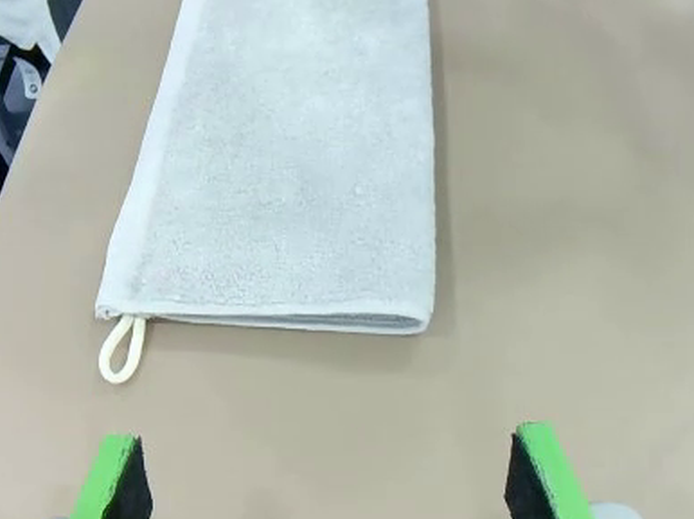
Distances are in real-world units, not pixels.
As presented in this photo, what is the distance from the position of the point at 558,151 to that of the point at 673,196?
7.9 cm

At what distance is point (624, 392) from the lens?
1.020ft

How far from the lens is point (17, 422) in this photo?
0.992 feet

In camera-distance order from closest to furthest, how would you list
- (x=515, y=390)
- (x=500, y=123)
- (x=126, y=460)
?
(x=126, y=460) < (x=515, y=390) < (x=500, y=123)

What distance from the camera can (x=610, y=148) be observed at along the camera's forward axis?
386mm

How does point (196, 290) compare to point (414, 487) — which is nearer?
point (414, 487)

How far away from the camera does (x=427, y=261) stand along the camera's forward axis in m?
0.346

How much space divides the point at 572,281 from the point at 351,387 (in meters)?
0.134

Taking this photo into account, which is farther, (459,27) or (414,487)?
(459,27)

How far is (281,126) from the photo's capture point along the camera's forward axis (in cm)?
39.1

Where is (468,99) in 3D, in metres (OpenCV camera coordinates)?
(0.077, -0.102, 0.403)

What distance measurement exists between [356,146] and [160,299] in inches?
5.69

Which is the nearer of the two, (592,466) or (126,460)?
(126,460)

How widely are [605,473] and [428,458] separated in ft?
0.291

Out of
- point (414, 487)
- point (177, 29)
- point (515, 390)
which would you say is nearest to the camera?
point (414, 487)

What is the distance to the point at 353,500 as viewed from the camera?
288 millimetres

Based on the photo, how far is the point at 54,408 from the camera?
307 millimetres

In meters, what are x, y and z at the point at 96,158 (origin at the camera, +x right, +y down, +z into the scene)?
(-0.155, -0.063, 0.382)

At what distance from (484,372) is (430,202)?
102 millimetres

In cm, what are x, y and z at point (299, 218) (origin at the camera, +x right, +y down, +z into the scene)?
(-2.6, -2.3, 36.0)

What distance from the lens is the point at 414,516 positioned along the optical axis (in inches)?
11.17

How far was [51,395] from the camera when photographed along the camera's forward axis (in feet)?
1.017

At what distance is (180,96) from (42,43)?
98.7 cm
